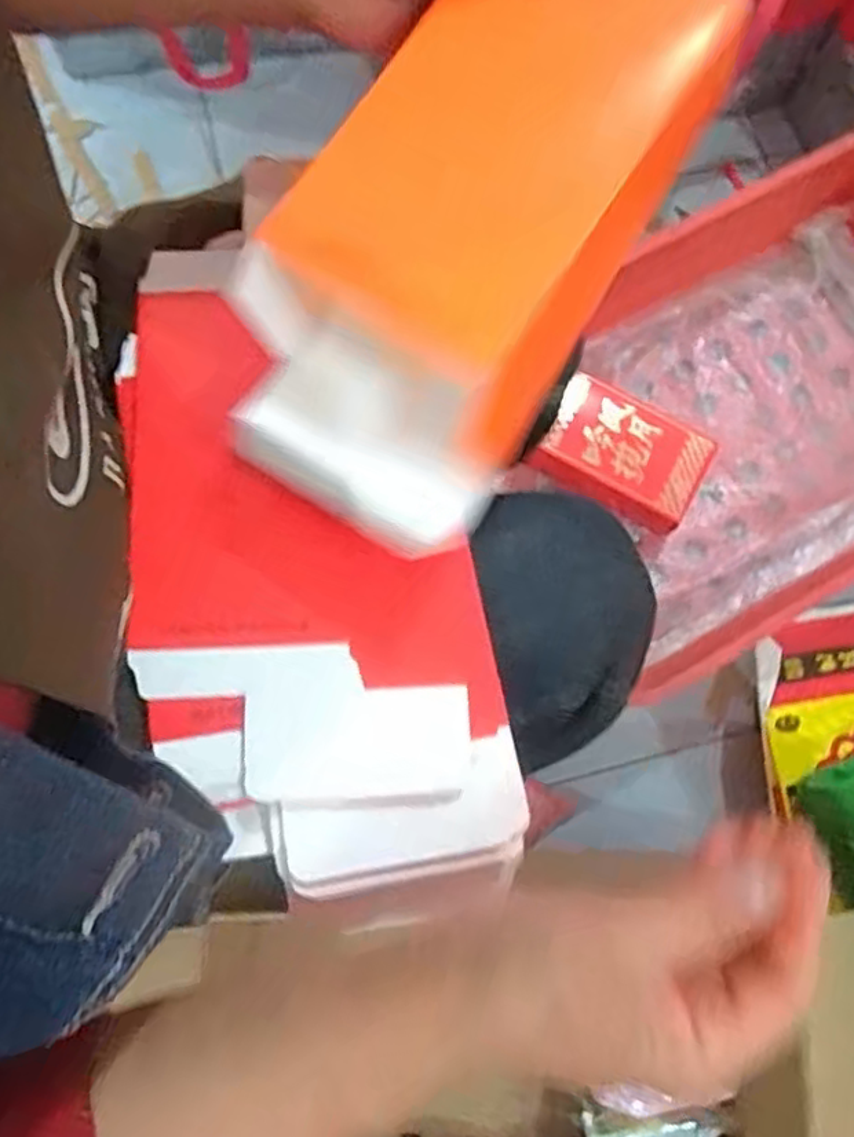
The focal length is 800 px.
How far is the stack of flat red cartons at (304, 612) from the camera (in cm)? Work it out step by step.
Edges: (210, 253), (357, 895)
Actual size ~ 28.2 cm
Size in pixels = sqrt((357 - 210)**2 + (895 - 253)**2) = 659 px
Distance from the camera = focal length * actual size / size in pixels = 800 * 28.2 / 659 = 34.2 cm
